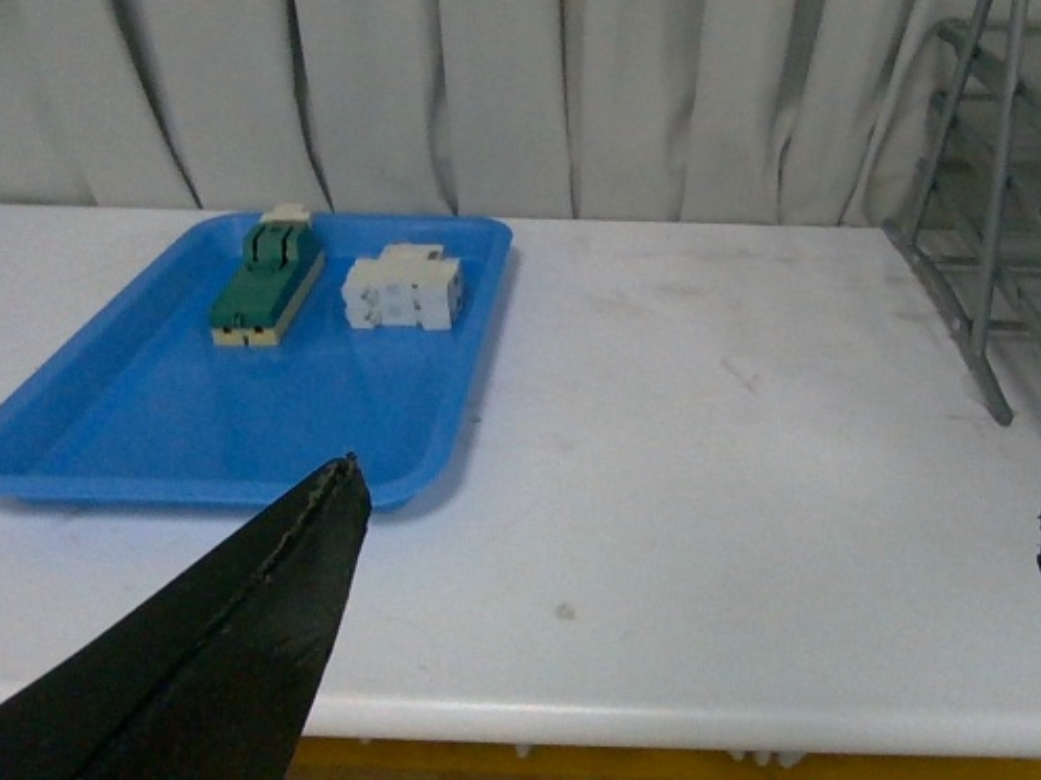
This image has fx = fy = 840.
- the green-and-cream switch block real width (metres): 0.055
